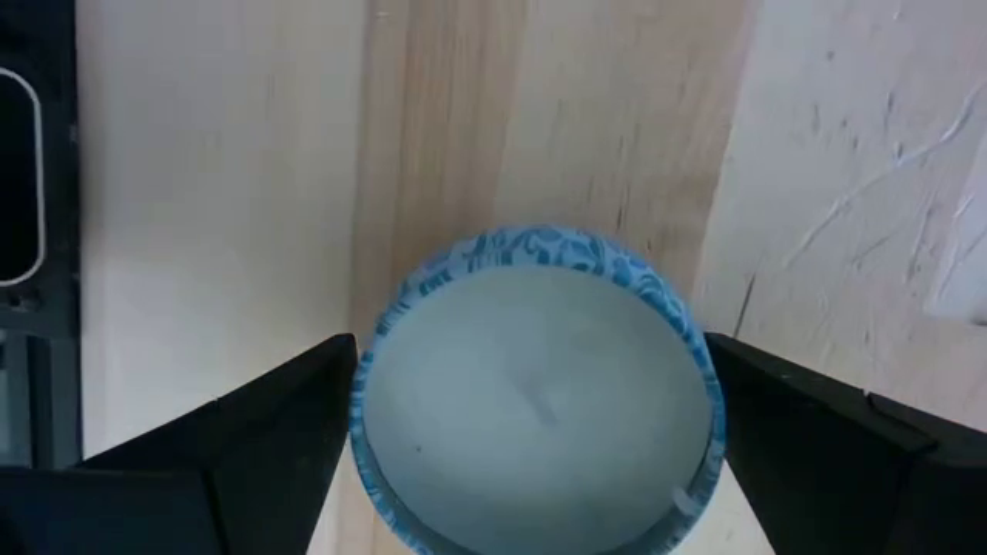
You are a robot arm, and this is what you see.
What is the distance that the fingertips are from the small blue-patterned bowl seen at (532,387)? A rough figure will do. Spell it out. Two centimetres
